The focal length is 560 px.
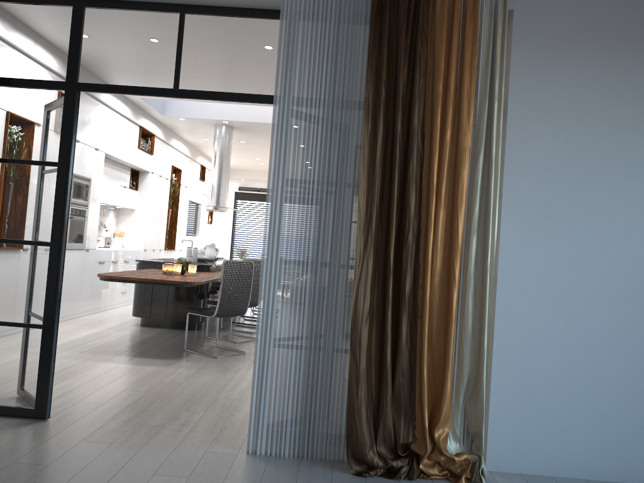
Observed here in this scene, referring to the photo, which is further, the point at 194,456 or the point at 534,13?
the point at 534,13

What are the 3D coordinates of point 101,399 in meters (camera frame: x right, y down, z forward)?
(-1.59, 1.24, 4.02)

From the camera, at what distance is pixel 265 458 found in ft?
10.3

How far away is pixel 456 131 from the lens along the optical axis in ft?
10.6

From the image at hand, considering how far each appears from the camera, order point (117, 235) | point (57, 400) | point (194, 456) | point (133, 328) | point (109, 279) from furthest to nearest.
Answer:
point (117, 235) → point (133, 328) → point (109, 279) → point (57, 400) → point (194, 456)

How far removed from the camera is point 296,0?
333 centimetres

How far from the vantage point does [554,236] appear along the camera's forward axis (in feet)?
10.7

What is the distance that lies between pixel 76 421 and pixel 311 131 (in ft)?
7.67

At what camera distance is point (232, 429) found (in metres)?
3.59

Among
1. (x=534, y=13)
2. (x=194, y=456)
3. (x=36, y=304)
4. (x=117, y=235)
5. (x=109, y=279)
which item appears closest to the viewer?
(x=194, y=456)

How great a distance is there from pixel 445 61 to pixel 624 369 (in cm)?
205

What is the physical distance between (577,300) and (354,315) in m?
1.31

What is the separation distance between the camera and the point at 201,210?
46.7 feet

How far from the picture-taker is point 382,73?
316cm

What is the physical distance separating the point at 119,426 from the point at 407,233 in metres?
2.15

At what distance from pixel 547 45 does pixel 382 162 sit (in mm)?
1228

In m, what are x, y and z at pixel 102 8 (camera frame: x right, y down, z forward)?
(-1.42, -1.42, 3.61)

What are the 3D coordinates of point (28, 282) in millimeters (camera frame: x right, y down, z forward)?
(-1866, 351, 3547)

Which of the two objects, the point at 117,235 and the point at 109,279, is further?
the point at 117,235

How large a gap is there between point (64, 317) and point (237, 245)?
9190 millimetres

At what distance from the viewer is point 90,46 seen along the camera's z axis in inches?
142

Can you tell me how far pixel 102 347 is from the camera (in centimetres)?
586

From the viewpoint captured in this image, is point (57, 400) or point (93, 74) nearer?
point (93, 74)
